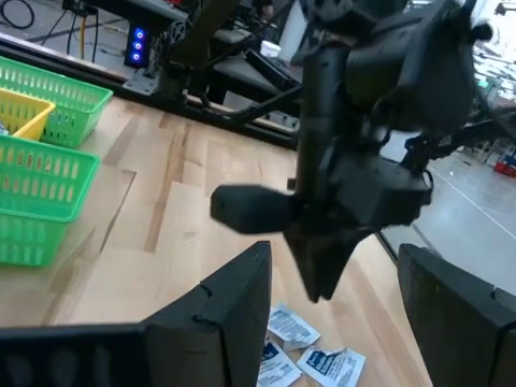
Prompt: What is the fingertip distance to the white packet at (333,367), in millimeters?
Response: The Euclidean distance from the gripper fingertips to the white packet at (333,367) is 223 mm.

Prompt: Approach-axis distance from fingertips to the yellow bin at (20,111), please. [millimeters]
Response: The forward offset of the yellow bin at (20,111) from the gripper's fingertips along the tool axis is 299 mm.

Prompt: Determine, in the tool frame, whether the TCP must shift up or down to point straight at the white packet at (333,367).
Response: To aim directly at the white packet at (333,367), the end effector must shift, in its own frame, down.

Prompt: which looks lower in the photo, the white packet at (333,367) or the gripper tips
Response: The white packet at (333,367) is lower in the photo.

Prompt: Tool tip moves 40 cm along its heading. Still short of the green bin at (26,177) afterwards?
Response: No

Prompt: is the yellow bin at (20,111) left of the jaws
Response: Yes

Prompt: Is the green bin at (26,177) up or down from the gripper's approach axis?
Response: To aim directly at the green bin at (26,177), the end effector must shift, in its own frame, down.

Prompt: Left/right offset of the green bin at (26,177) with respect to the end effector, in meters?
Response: The left-right offset of the green bin at (26,177) with respect to the end effector is 0.269 m to the left.

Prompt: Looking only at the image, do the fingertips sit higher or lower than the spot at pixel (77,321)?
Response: In the image, the fingertips appear higher than the spot at pixel (77,321).

